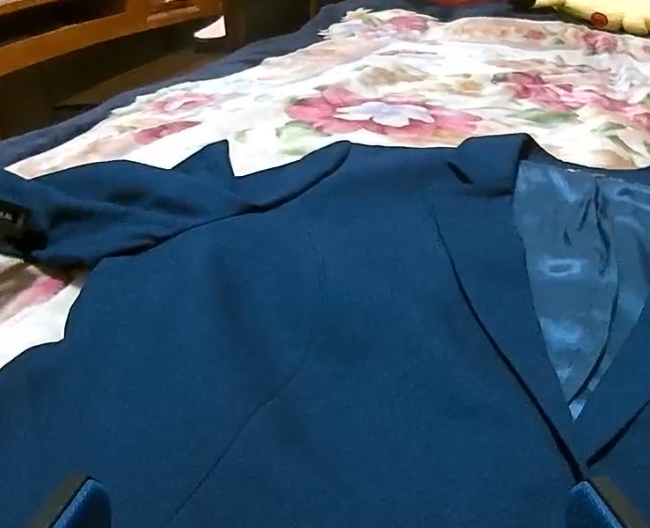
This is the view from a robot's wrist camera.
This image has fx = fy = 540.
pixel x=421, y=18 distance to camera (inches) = 52.8
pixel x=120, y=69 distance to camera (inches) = 55.7
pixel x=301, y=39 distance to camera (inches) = 48.4
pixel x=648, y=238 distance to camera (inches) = 10.5
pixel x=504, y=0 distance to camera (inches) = 52.6
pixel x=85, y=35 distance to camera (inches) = 48.5
